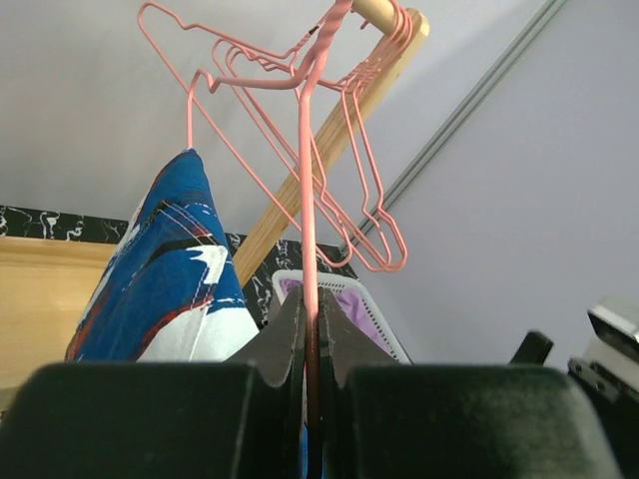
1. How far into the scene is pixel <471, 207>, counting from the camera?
~0.96 m.
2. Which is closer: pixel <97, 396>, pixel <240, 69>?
Pixel <97, 396>.
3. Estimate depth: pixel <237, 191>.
~0.85 m.
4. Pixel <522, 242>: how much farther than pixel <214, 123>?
~0.17 m.
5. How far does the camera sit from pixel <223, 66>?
~0.63 m.
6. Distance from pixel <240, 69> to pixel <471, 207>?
~0.63 m.
